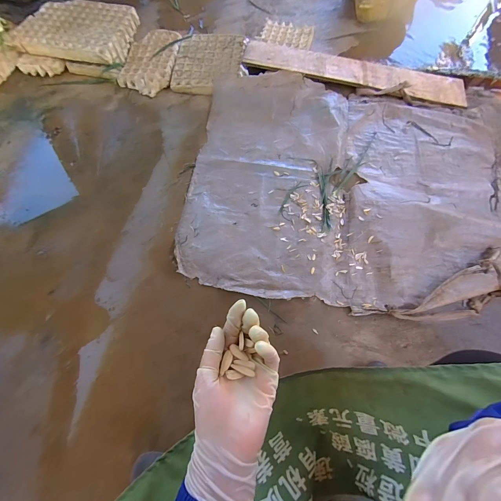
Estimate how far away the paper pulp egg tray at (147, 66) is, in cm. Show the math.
Endpoints: (166, 29), (143, 95)
Real span: about 28.8 cm
Apparent span = sqrt((166 - 143)^2 + (95 - 29)^2) = 70 px
Focal length: about 260 px
Depth = focal length * real span / apparent span = 260 * 28.8 / 70 = 107.0 cm
